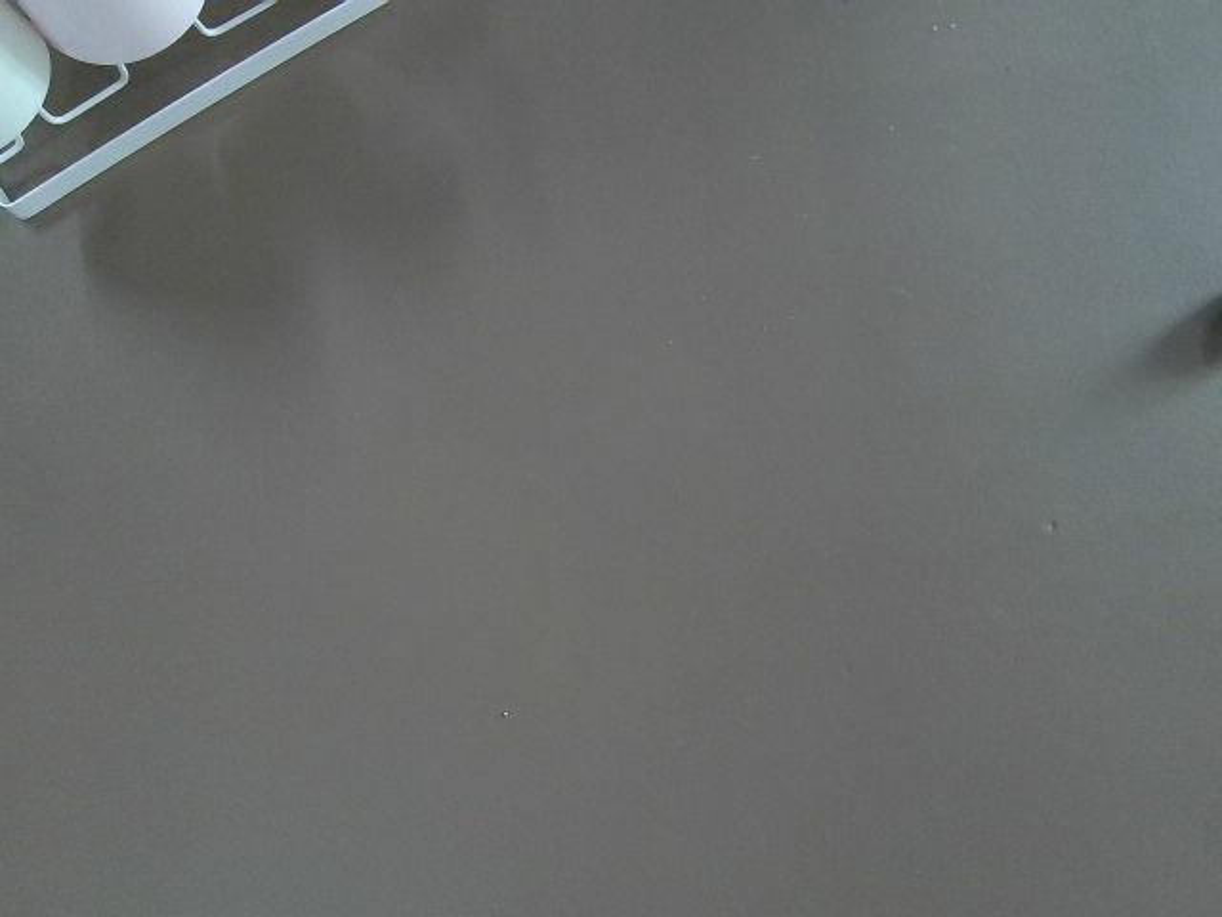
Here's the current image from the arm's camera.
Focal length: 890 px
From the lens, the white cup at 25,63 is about 14.1 inches away.
